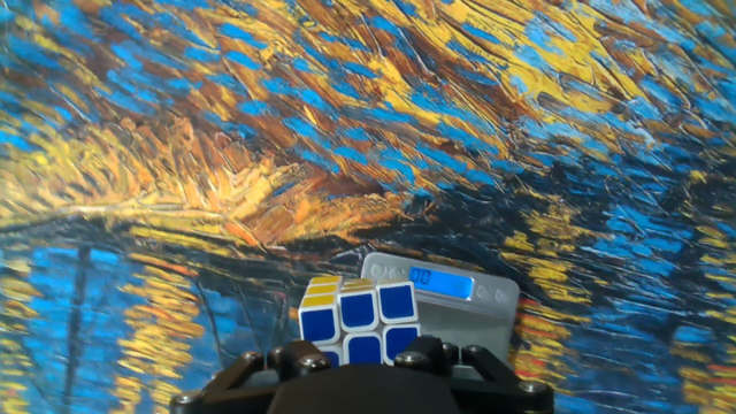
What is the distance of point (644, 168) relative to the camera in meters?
0.349

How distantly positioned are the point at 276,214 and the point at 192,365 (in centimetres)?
12.3

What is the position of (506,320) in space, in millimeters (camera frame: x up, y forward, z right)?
(-79, 348, 90)

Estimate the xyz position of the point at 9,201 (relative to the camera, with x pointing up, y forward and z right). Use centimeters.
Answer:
(0.0, 36.5, -25.4)

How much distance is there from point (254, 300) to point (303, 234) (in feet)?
0.191

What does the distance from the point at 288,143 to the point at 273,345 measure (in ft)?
0.466

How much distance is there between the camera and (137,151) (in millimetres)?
360

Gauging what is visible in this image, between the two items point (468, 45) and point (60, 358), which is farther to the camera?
point (60, 358)

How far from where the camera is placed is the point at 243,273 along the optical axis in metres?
0.363

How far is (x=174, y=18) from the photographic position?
0.352m

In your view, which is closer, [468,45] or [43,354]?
[468,45]

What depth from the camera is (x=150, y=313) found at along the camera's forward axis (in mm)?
368

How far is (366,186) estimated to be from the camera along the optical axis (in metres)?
0.356

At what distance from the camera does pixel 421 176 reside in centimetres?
35.5

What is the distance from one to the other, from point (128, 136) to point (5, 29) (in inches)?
4.36

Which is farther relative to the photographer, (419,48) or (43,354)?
(43,354)

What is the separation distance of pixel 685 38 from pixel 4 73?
460 mm

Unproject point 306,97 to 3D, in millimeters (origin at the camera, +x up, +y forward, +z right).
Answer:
(71, 353, -44)

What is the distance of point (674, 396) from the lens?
1.168ft

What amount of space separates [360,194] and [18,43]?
25.5cm

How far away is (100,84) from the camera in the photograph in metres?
0.357
